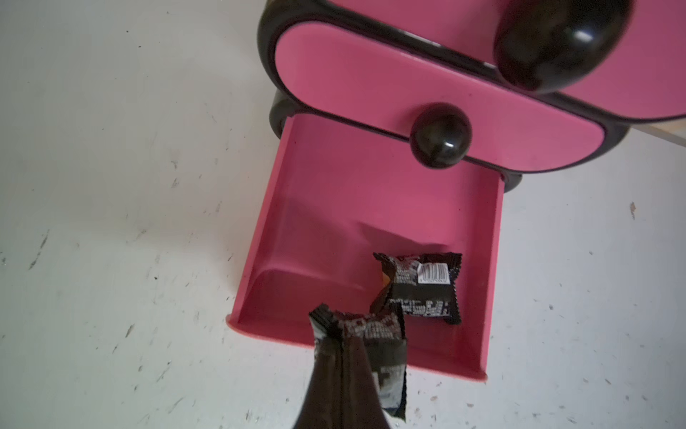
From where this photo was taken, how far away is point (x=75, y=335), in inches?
6.1

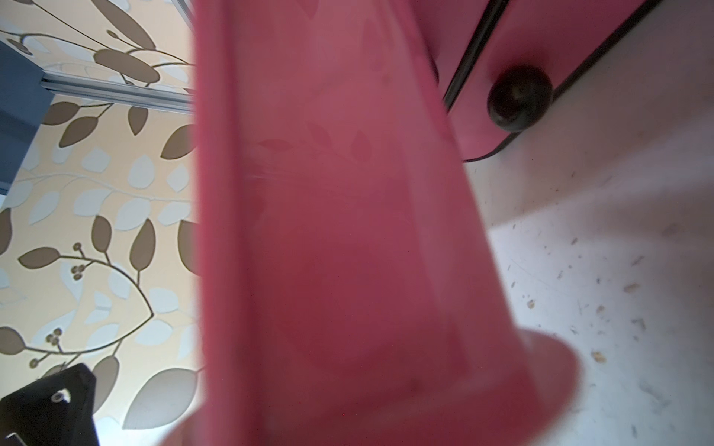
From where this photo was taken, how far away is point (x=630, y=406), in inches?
3.8

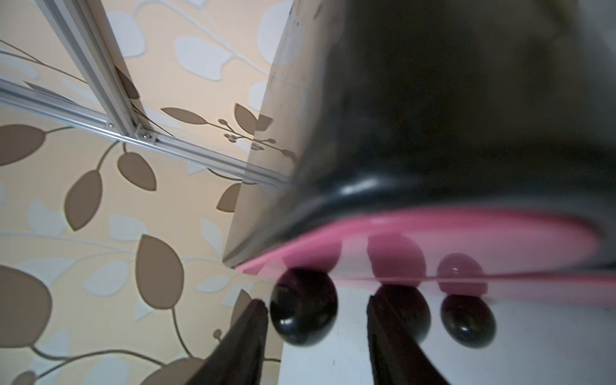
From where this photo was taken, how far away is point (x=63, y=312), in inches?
14.8

